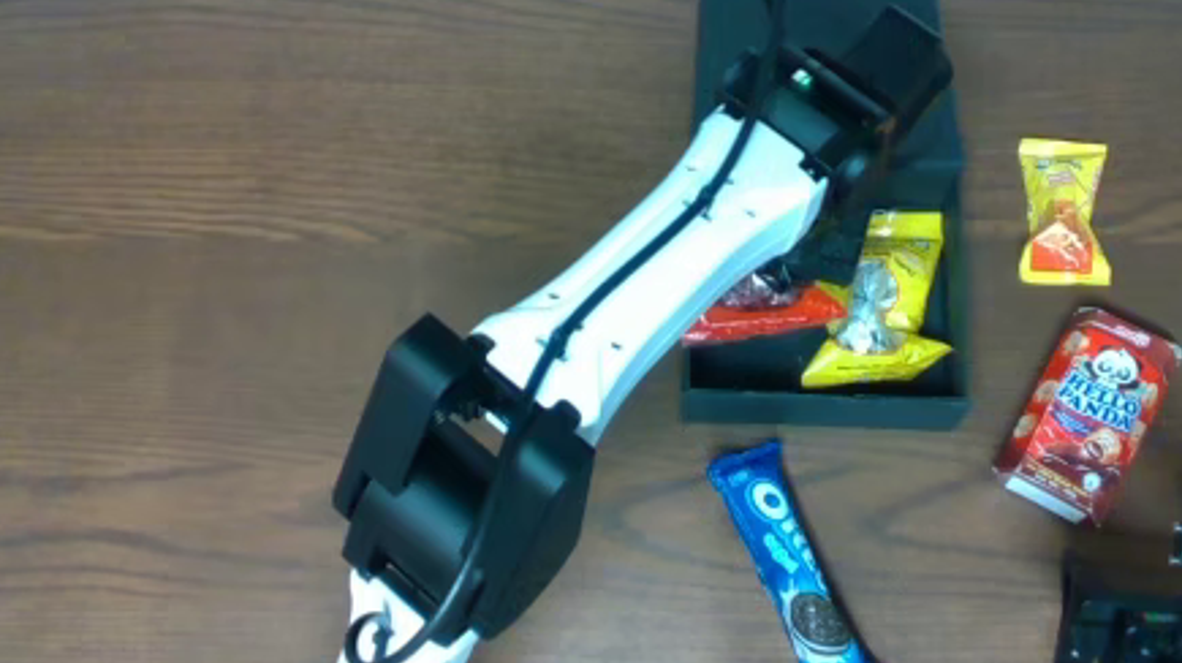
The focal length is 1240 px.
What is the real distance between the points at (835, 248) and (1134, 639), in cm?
28.0
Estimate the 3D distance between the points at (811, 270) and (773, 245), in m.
0.184
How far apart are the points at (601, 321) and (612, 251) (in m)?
0.036
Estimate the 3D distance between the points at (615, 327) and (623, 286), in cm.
1.9
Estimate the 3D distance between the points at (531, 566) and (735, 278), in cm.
16.1
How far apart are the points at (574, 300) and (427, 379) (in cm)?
6.9
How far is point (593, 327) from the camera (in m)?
0.506
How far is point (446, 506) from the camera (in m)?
0.519
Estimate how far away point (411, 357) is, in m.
0.485
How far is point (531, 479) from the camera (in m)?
0.470
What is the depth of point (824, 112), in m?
0.581
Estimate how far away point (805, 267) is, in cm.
75.9
